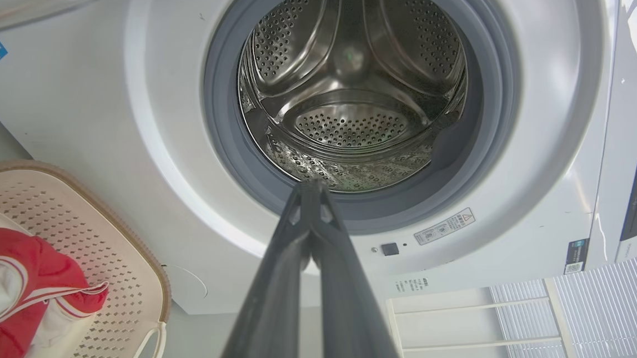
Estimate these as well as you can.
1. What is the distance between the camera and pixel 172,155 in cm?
That's 36.7 centimeters.
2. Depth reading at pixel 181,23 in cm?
About 27.7 centimeters from the camera.
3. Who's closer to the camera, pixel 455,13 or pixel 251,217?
It looks like pixel 455,13 is nearer.
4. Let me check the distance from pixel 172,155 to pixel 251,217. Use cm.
14.2 centimeters
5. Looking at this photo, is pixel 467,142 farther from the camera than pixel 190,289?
no
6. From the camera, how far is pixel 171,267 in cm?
The depth is 48.8 centimeters.
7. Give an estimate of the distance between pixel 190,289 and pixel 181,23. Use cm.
approx 45.7 centimeters
